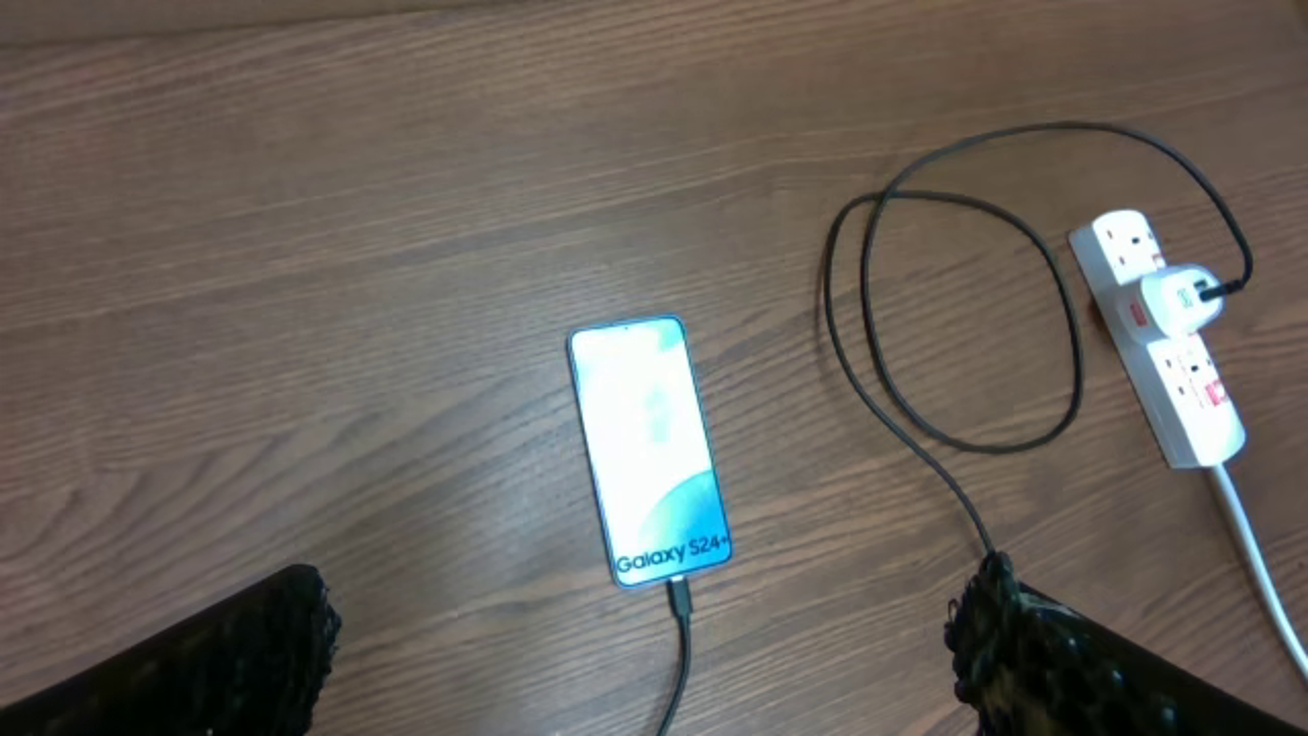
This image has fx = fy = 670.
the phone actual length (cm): 15.8
